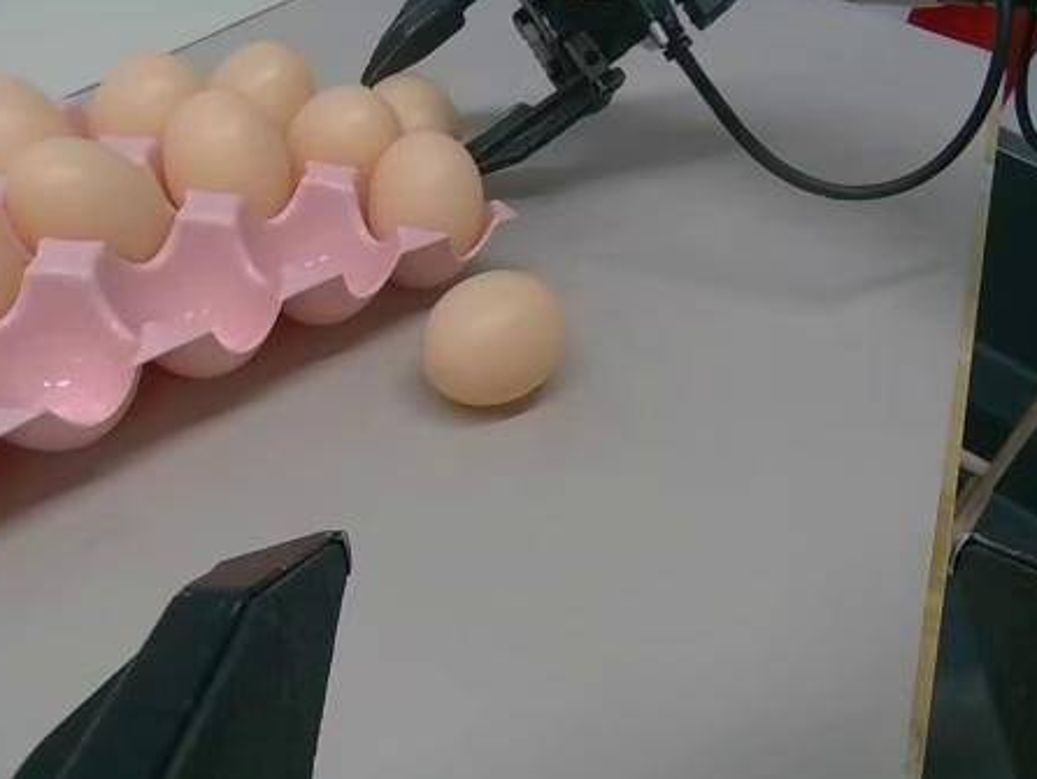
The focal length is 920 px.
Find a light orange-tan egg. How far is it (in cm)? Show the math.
Location: (222, 147)
Endpoints: (163, 141), (290, 161)
Size in the image = √((290 - 163)² + (161 - 141)²) = 129 px
Real size ≈ 3.8 cm
Depth = focal length × real size / size in the image = 920 × 3.8 / 129 = 27.1 cm
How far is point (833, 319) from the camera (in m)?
0.353
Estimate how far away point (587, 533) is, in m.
0.255
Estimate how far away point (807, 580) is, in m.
0.257
